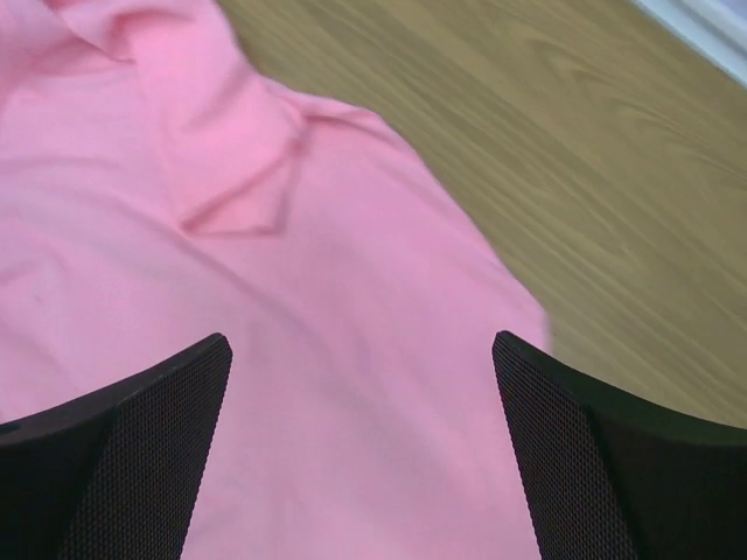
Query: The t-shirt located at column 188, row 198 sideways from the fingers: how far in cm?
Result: 11.7 cm left.
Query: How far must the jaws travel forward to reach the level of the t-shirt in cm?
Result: 15.5 cm.
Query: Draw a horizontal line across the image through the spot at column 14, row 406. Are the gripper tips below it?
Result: No.
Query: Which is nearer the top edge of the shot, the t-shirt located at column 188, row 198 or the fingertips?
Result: The t-shirt located at column 188, row 198.
